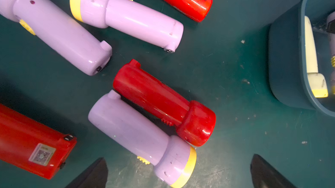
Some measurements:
what's the side-to-side gap from the fingers to the lilac flashlight at pixel 138,136
(in cm)

Left by 4 centimeters.

Compute the distance along the gripper's forward axis from the finger tips to the lilac flashlight at pixel 138,136. (in cm)

4 centimeters.

